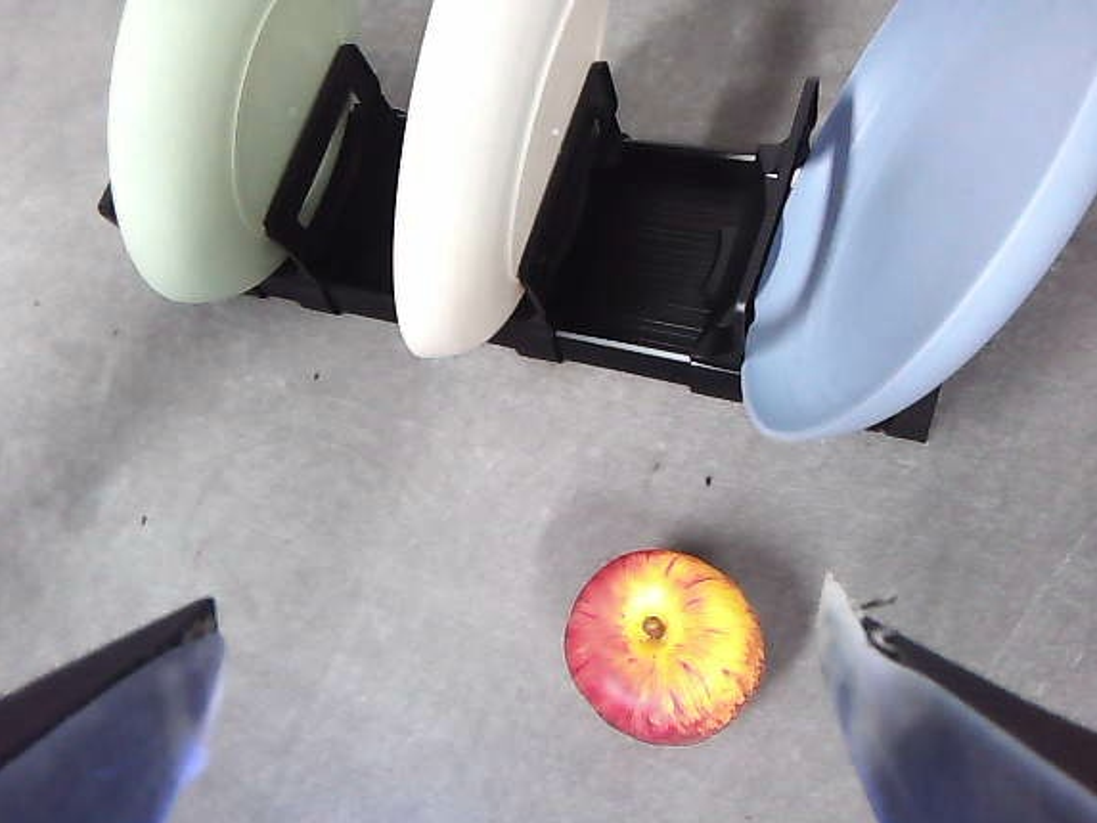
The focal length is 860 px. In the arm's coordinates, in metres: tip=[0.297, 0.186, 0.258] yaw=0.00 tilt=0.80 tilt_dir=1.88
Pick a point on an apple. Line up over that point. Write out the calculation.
Apple: at (665, 645)
Going straight down, the gripper lands at: (700, 740)
Gap right in the picture ≈ -0.005 m
Gap up in the picture ≈ 0.028 m
Picture right, in the arm's axes = (cos(yaw), sin(yaw)) = (cos(0.00), sin(0.00)) = (1.000, 0.000)
Picture up, in the arm's axes = (-sin(yaw), cos(yaw)) = (0.000, 1.000)
Move = gap right * picture right + gap up * picture up = -0.005 * (1.000, 0.000) + 0.028 * (0.000, 1.000) = (-0.005, 0.028) m
Target = tip + move = (0.297, 0.186) + (-0.005, 0.028) = (0.292, 0.214) m
Distance to move = sqrt((-0.005)^2 + 0.028^2) = 0.028 m
Lined up before the move (within 0.02 m)? 0.028 >= 0.02, so no
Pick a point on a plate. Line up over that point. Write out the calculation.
Plate: at (215, 77)
Going straight down, the gripper lands at: (700, 740)
Gap right in the picture ≈ -0.154 m
Gap up in the picture ≈ 0.234 m
Picture right, in the arm's axes = (cos(yaw), sin(yaw)) = (cos(0.00), sin(0.00)) = (1.000, 0.000)
Picture up, in the arm's axes = (-sin(yaw), cos(yaw)) = (0.000, 1.000)
Move = gap right * picture right + gap up * picture up = -0.154 * (1.000, 0.000) + 0.234 * (0.000, 1.000) = (-0.154, 0.234) m
Target = tip + move = (0.297, 0.186) + (-0.154, 0.234) = (0.143, 0.420) m
Distance to move = sqrt((-0.154)^2 + 0.234^2) = 0.280 m
Lined up before the move (within 0.02 m)? 0.280 >= 0.02, so no
